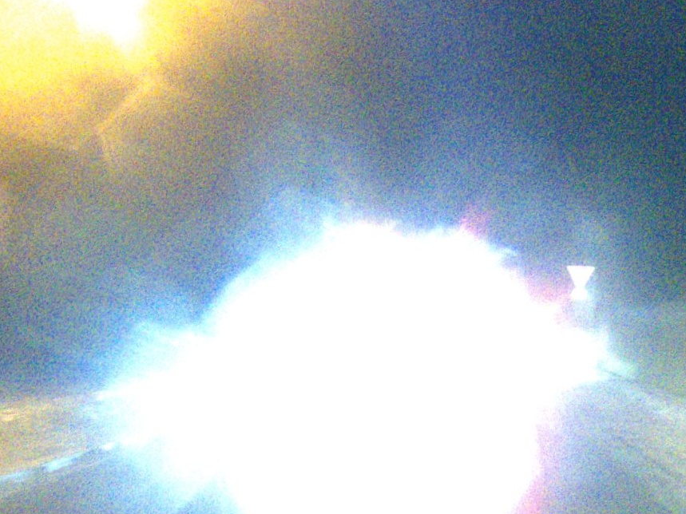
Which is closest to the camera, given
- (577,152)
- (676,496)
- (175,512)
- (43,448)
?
(175,512)

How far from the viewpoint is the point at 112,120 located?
181 feet

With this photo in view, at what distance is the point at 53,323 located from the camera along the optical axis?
55995 mm

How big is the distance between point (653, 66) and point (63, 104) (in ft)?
80.5

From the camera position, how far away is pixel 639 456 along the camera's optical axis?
49.5 feet

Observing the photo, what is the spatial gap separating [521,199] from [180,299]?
21.0 m

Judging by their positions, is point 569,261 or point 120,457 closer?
point 120,457

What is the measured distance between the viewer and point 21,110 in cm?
5679

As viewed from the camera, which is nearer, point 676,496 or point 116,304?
point 676,496

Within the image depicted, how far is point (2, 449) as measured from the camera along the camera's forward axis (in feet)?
48.5

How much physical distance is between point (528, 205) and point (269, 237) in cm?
804

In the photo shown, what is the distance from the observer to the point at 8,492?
1251cm

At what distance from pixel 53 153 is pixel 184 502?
43552 millimetres

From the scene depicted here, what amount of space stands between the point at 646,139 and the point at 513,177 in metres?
13.2

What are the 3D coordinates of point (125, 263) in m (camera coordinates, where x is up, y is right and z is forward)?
(-0.30, -8.72, 54.07)

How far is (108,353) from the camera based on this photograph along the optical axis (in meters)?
54.8

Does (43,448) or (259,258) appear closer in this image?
(43,448)

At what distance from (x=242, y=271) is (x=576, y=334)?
10.5 meters

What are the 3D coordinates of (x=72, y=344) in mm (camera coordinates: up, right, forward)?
(-3504, -11091, 55160)

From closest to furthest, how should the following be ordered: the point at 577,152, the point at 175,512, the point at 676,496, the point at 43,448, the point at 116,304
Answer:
the point at 175,512
the point at 676,496
the point at 43,448
the point at 577,152
the point at 116,304

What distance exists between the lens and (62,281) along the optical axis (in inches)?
2213

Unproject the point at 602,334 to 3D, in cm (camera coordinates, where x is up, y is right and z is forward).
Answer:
(-226, 807, 3961)

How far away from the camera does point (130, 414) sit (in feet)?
68.4
